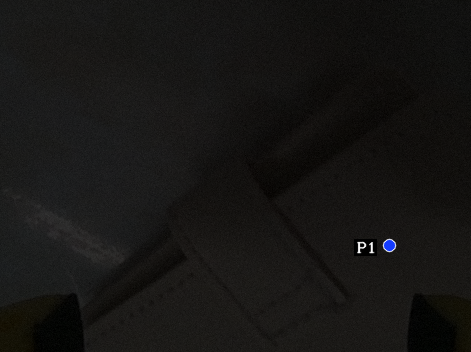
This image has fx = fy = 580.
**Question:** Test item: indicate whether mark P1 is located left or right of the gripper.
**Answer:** I'm going with right.

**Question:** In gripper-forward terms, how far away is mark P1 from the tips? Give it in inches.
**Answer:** 1.1 inches.

